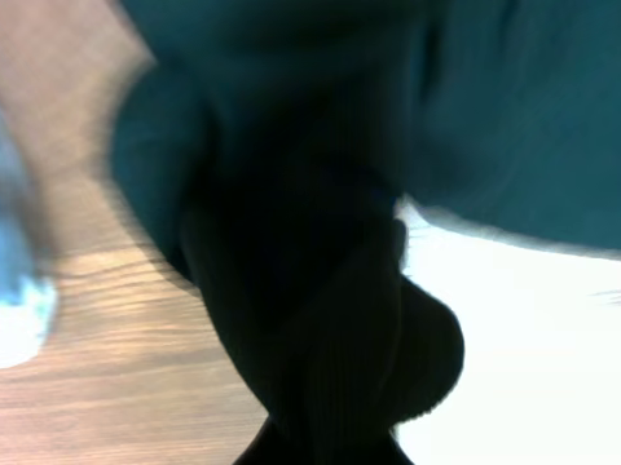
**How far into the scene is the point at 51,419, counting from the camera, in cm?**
The z-distance from the camera to the point at 51,419 is 27.4 cm.

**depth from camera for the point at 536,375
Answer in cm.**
From where the picture was taken, the point at 536,375 is about 21.1 cm away.

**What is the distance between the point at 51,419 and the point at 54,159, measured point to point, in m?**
As the crow flies, the point at 51,419 to the point at 54,159 is 0.177 m.

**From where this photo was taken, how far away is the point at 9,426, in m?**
The point at 9,426 appears at a camera distance of 0.283 m.

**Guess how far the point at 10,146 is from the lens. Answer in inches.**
The point at 10,146 has a depth from the camera of 8.0 in.

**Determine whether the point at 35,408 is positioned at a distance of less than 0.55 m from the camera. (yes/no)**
Yes.

